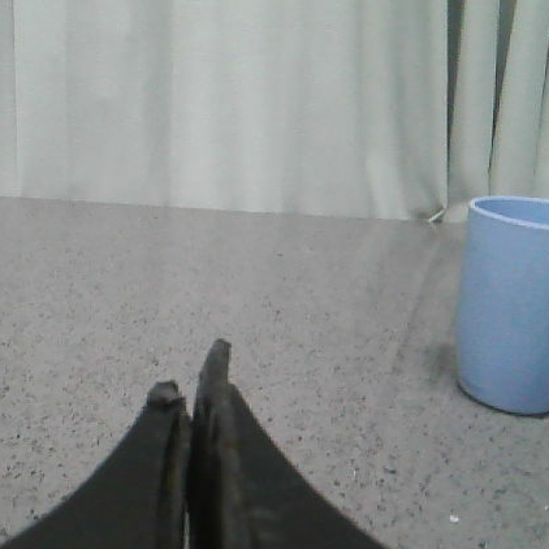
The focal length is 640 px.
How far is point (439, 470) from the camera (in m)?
0.298
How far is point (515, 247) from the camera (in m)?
0.319
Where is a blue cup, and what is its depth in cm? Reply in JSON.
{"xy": [540, 256], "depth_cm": 31.3}
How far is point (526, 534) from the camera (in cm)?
25.9
